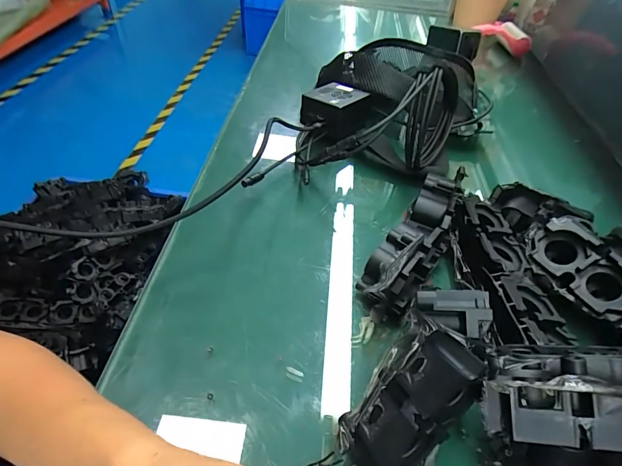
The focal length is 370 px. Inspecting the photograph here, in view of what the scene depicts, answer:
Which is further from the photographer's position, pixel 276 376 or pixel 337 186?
pixel 337 186

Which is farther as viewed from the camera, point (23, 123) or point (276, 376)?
point (23, 123)

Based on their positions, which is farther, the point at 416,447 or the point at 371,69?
the point at 371,69

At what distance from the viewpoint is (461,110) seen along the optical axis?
0.578 m

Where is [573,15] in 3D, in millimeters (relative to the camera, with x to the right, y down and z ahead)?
(598, -494, 838)

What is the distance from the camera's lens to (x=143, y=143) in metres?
1.680

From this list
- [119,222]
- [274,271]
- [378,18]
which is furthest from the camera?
[378,18]

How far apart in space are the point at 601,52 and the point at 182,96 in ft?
5.895

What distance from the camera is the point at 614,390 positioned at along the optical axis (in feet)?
0.678

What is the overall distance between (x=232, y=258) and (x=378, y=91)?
324mm

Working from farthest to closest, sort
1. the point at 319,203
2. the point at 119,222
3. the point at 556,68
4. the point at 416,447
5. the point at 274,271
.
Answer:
the point at 119,222, the point at 556,68, the point at 319,203, the point at 274,271, the point at 416,447

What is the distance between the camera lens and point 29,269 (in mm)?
785

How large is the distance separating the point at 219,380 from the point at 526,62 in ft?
3.320

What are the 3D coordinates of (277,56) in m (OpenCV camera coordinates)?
(-0.067, -0.353, 0.739)

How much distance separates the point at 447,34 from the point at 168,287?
72.6 cm

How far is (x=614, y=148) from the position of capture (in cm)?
59.6

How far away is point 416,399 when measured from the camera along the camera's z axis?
23.6 centimetres

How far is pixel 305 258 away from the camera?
0.387 meters

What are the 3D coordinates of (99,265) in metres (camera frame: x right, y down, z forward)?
(-0.475, 0.073, 0.825)

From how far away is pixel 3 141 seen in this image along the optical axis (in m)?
1.615

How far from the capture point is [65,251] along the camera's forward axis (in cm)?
78.7

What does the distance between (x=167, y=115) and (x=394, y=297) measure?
5.863 feet

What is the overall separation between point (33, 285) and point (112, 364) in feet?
2.114
